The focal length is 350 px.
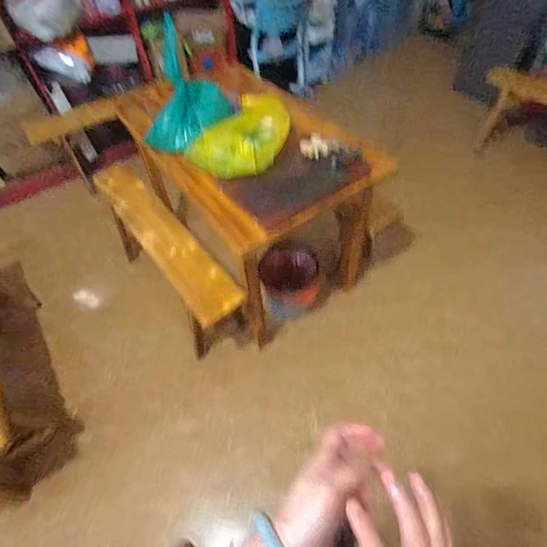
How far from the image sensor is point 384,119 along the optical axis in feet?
8.601

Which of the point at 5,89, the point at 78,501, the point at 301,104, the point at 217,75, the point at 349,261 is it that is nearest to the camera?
the point at 78,501

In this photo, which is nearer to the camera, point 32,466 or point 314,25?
point 32,466

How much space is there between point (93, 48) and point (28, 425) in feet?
5.847

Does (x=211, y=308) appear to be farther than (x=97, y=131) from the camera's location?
No

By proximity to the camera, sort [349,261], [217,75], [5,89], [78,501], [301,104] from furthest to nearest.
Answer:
[301,104]
[217,75]
[5,89]
[349,261]
[78,501]

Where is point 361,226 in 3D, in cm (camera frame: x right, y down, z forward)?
(35.6, -19.0, 141.9)

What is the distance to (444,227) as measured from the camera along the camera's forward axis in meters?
2.066

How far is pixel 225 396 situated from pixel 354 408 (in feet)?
1.615

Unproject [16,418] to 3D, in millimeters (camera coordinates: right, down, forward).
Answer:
(-830, 470, 1131)

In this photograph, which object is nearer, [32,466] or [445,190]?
[32,466]

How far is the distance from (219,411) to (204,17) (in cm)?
210.6

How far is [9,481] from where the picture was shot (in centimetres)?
111.4

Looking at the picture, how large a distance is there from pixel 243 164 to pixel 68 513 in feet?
3.954

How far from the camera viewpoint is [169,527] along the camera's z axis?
111.7 centimetres

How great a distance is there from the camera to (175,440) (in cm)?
124.6

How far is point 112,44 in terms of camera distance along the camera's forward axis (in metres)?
1.845

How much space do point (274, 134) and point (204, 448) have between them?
42.68 inches

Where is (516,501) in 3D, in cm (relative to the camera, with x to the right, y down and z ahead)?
(81.0, 76.0, 116.6)

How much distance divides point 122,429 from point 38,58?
1740 mm

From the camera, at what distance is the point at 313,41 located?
2.342 meters

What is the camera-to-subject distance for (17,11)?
159.7 centimetres

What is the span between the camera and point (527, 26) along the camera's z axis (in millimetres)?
2096
